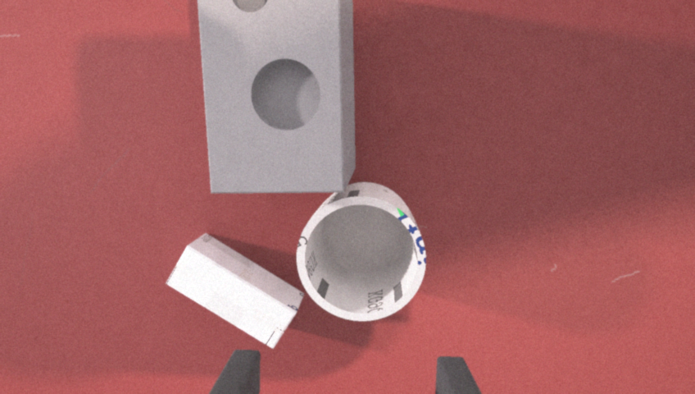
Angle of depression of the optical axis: 79°
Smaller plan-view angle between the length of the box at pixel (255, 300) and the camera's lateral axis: 32°
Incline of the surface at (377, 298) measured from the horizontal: 89°
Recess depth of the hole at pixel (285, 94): 0.5 cm
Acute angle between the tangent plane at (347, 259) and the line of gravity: 90°
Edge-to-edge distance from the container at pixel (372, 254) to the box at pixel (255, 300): 1.8 cm
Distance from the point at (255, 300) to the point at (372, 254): 5.3 cm
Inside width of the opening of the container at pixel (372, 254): 3.9 cm
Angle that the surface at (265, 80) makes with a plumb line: 90°
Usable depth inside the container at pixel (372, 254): 4.0 cm
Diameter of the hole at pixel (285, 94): 2.0 cm
